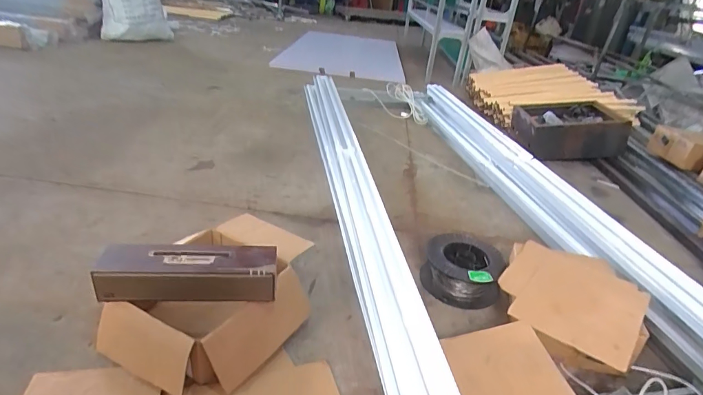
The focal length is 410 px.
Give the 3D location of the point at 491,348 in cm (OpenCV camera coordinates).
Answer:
(31.5, 34.0, 92.6)

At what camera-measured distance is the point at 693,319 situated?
1.05 metres

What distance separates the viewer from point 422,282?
1274 millimetres

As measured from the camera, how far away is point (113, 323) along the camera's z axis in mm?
942

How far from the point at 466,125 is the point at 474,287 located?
1401mm

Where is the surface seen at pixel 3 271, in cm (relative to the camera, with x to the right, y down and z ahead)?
(-105.7, 22.6, 124.8)

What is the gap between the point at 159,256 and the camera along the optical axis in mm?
936

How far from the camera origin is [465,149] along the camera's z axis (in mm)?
2066

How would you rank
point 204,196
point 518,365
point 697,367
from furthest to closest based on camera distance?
point 204,196
point 697,367
point 518,365

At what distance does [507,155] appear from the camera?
1922 mm

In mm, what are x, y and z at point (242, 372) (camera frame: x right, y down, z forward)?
(-239, 381, 896)

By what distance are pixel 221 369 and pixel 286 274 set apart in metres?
0.28

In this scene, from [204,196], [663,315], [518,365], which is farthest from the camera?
[204,196]

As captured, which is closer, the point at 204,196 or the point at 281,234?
the point at 281,234

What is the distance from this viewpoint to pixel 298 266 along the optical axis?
1.28 metres

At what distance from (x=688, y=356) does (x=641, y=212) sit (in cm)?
109.4

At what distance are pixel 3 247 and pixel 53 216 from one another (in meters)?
0.19

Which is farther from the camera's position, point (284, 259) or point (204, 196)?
point (204, 196)

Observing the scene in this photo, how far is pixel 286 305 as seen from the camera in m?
1.03

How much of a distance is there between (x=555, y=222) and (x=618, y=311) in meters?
0.64

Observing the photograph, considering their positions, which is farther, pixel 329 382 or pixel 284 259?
pixel 284 259

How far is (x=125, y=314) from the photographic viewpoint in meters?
0.93

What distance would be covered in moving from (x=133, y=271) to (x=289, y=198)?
82.6 cm
